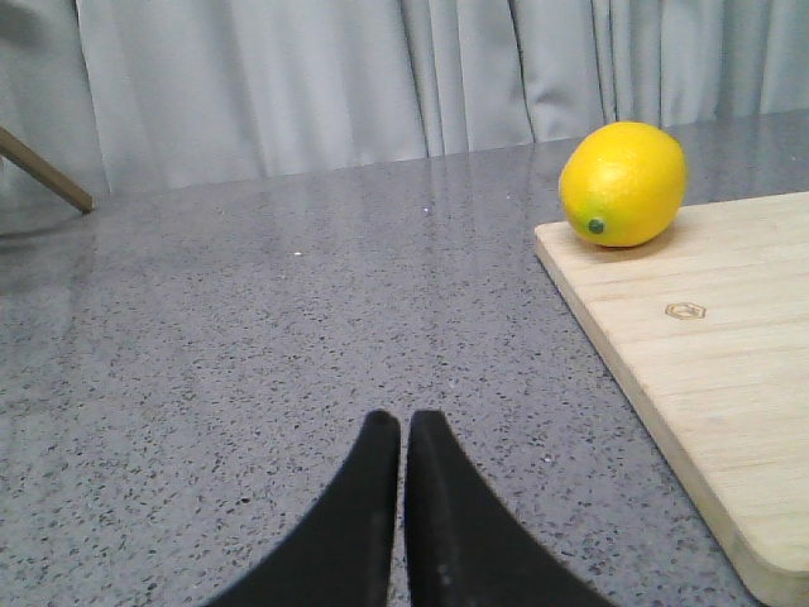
To get the lemon out of the picture by the shortest sideways route, do I slide it right or left?
Answer: Right
Which side should I shove the lemon from, left or right, so it slides out of the frame across the more distant side edge?
Answer: Right
